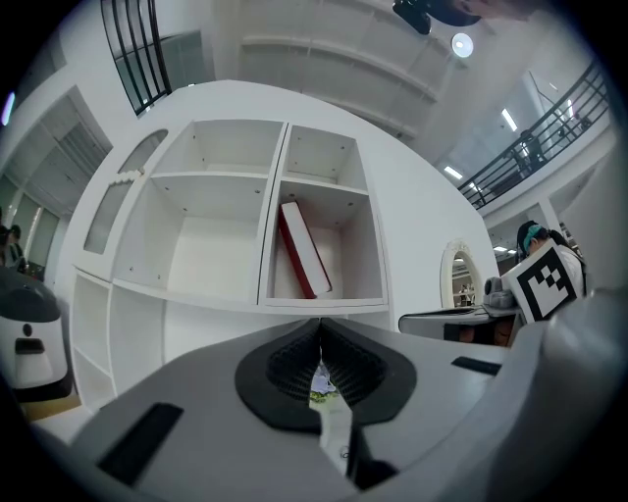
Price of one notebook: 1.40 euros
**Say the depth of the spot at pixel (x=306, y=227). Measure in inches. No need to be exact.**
about 16 inches

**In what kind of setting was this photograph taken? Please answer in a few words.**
Indoors, facing a white shelving unit

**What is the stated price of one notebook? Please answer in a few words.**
1.40 euros

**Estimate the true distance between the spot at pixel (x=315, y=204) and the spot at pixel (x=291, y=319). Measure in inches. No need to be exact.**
about 16 inches

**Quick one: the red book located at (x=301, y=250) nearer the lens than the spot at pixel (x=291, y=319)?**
yes

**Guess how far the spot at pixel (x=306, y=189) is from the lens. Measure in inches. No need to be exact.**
about 16 inches

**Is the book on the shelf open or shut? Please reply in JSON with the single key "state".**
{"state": "shut"}

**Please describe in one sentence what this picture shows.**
A wide-angle view over a gripper shows a white shelving unit holding a red and white book, with a black and white marker board and a person to the right.

